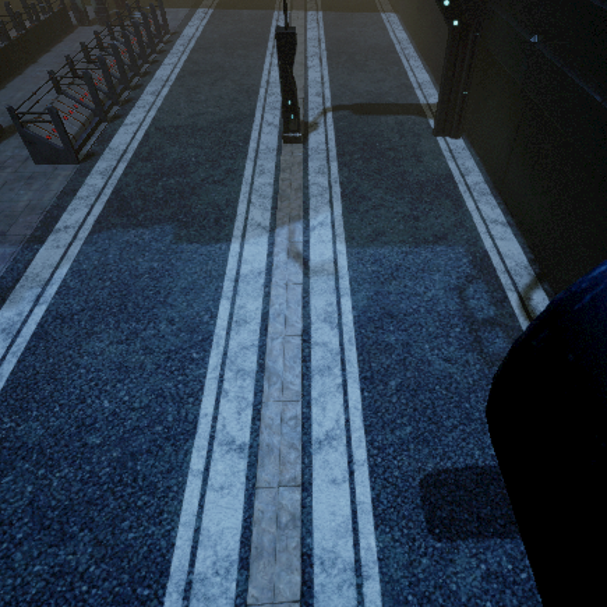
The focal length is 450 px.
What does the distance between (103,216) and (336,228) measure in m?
4.80

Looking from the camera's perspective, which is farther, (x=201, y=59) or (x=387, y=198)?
(x=201, y=59)

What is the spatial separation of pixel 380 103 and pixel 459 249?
24.6ft

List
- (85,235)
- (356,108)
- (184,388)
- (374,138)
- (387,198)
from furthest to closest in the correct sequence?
(356,108)
(374,138)
(387,198)
(85,235)
(184,388)

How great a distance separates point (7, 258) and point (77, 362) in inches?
129

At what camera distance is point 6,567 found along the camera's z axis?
4.99 metres

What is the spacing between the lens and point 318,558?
476 cm

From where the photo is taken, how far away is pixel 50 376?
691 centimetres

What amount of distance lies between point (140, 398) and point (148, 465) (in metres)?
1.09

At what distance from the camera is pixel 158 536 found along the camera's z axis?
16.7 feet

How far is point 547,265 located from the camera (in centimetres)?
783

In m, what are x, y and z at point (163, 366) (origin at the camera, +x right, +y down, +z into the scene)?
(-2.03, 0.96, 6.91)

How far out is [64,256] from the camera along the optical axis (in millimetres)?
9024

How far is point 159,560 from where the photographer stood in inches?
193

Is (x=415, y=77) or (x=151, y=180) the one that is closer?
(x=151, y=180)

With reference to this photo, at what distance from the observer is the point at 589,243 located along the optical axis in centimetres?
653

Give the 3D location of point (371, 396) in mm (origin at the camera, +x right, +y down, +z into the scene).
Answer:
(999, 1349, 6248)

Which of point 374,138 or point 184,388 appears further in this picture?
point 374,138

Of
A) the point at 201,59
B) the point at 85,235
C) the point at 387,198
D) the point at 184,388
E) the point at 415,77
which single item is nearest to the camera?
the point at 184,388

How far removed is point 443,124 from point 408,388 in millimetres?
8765

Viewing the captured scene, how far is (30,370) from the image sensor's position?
23.0 feet

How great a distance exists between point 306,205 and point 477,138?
16.8 feet

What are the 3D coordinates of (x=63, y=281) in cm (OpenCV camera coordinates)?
(-414, -35, 848)
